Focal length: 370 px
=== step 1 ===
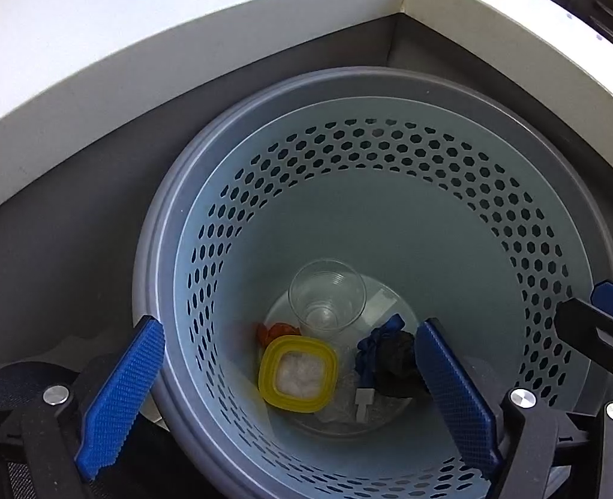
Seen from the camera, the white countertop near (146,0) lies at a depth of 14 centimetres.
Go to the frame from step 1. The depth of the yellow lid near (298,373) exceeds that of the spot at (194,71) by 20 centimetres.
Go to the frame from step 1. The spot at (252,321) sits 36 centimetres from the camera.
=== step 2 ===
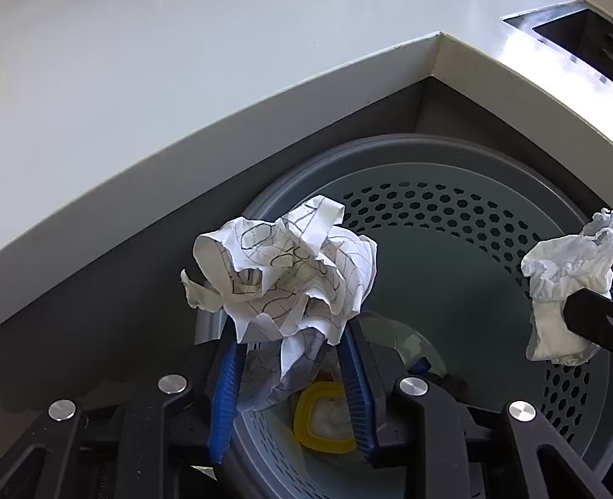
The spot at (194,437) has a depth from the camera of 7 centimetres.
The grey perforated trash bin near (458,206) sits 27 centimetres from the camera.
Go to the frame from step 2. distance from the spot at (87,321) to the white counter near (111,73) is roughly 14 centimetres
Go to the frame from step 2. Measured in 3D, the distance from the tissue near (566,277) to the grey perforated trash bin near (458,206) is 15 centimetres.
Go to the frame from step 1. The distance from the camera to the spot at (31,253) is 15 centimetres.
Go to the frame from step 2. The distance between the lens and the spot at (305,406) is 35 centimetres.
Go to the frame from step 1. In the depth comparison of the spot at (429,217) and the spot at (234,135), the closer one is the spot at (234,135).
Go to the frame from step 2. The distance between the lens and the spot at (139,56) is 18 centimetres.
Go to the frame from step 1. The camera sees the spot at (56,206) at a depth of 15 centimetres.
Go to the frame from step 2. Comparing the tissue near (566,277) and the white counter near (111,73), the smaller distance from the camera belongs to the tissue.
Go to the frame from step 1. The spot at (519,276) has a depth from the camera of 25 centimetres.
